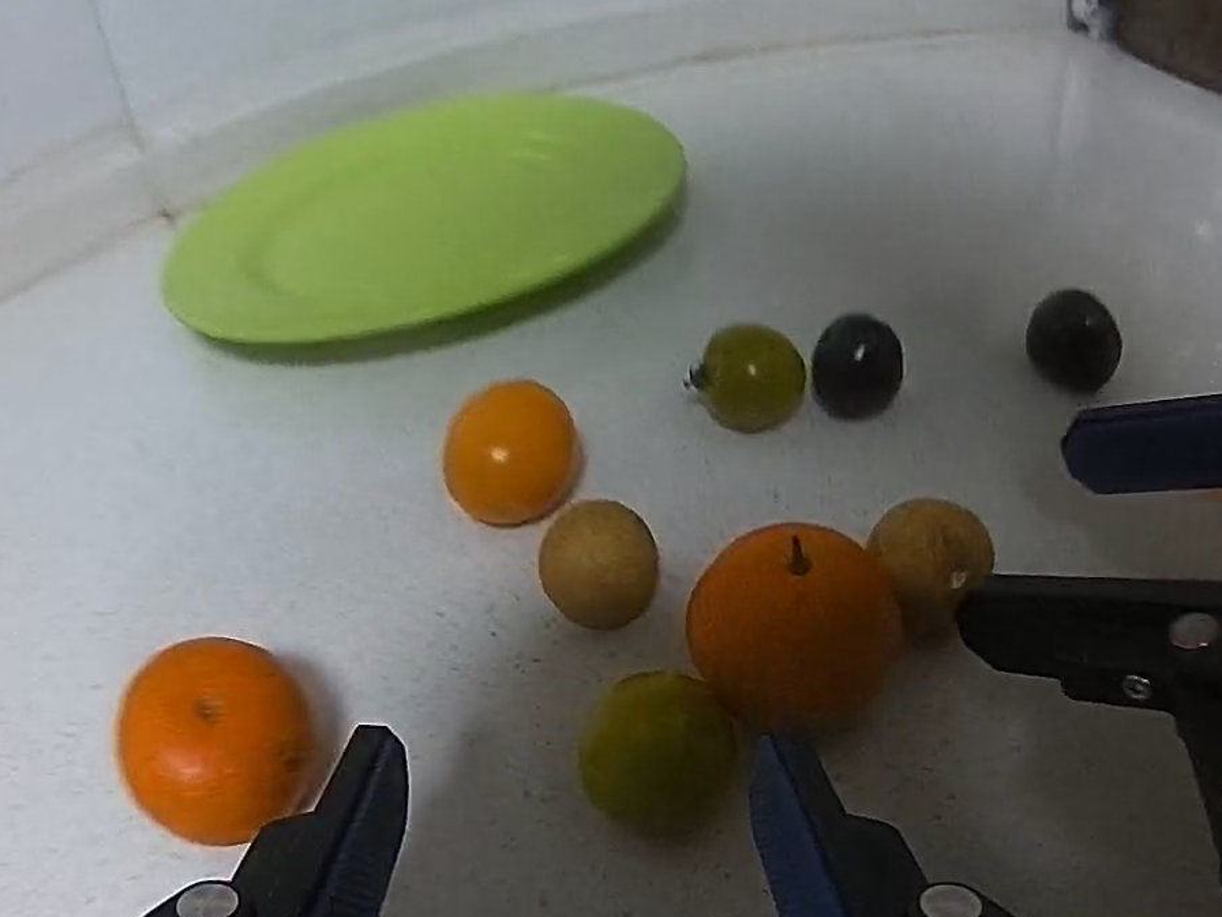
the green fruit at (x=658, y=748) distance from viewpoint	13.6 centimeters
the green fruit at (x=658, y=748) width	2.7 centimeters
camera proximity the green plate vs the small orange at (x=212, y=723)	The small orange
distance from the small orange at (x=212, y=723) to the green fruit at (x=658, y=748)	7.9 centimeters
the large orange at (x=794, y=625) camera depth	13.9 centimeters
